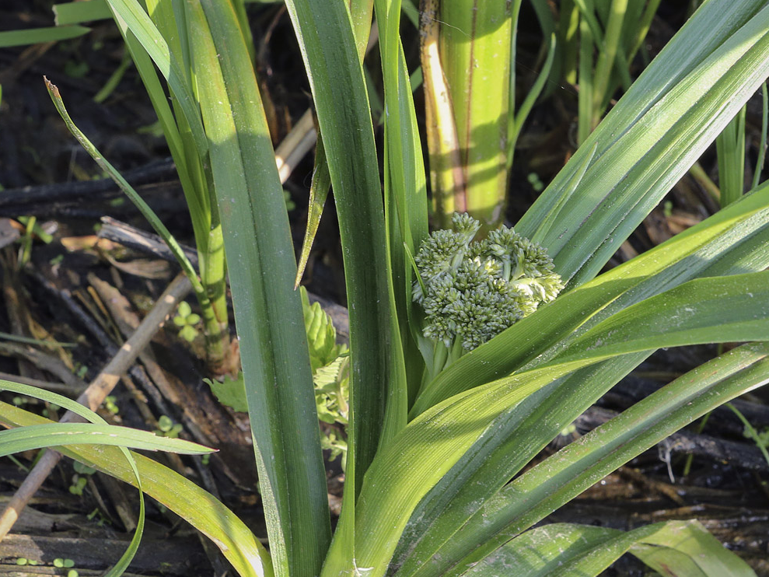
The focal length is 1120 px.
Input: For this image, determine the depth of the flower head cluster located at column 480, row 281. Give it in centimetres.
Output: 40.4 centimetres.
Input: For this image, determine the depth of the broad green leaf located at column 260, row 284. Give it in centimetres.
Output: 43.3 centimetres.
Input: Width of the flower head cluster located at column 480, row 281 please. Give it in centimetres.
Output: 5.2 centimetres.
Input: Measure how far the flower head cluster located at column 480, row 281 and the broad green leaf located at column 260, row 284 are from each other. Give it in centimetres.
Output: 9.1 centimetres.
